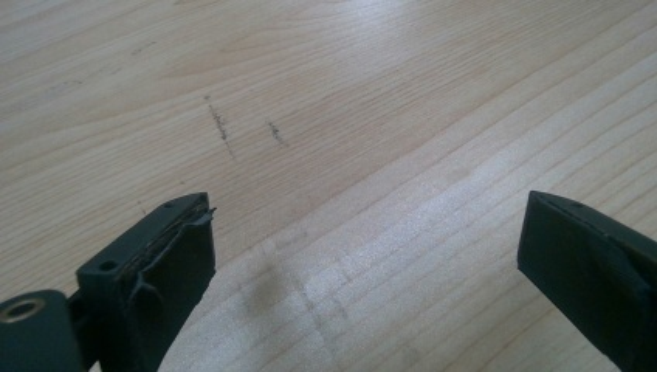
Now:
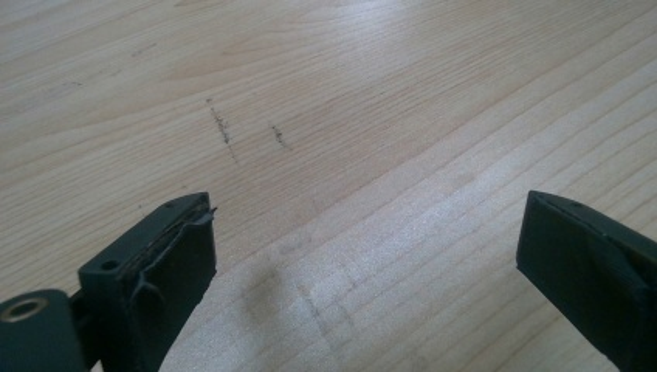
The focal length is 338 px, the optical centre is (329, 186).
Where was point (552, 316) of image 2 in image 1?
[544, 310]
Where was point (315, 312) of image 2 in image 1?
[310, 305]
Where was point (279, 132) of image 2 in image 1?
[276, 129]
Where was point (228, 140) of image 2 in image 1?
[225, 136]
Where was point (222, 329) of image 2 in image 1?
[218, 322]
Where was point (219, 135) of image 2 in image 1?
[216, 132]
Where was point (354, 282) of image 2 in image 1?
[348, 276]
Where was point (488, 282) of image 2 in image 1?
[482, 276]
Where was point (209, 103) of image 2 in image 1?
[208, 100]
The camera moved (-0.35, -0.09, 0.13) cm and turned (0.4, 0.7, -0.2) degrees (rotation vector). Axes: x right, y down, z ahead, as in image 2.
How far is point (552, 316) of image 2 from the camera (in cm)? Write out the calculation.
Same point in image 1: (544, 310)
Lens distortion: small
With the camera's turn undone = (544, 310) rotated by (-0.4, -0.7, 0.2) degrees = (538, 312)
Shift in x = 538 − 552 = -14 px
Pixels from centre = 538 − 329 = 209 px
Depth = (focal length × move right − pixels from centre × move ahead) / shift = (338 × (-0.35) − 209 × 0.13) / (-14) = (-118.3 − 27.17) / (-14) = -145.47 / (-14) = 10.4 cm
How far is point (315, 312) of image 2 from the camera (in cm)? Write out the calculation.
Same point in image 1: (310, 305)
Lens distortion: small
With the camera's turn undone = (310, 305) rotated by (-0.4, -0.7, 0.2) degrees = (305, 308)
Shift in x = 305 − 315 = -10 px
Pixels from centre = 305 − 329 = -24 px
Depth = (focal length × move right − pixels from centre × move ahead) / shift = (338 × (-0.35) − (-24) × 0.13) / (-10) = (-118.3 − (-3.12)) / (-10) = -115.18 / (-10) = 11.5 cm
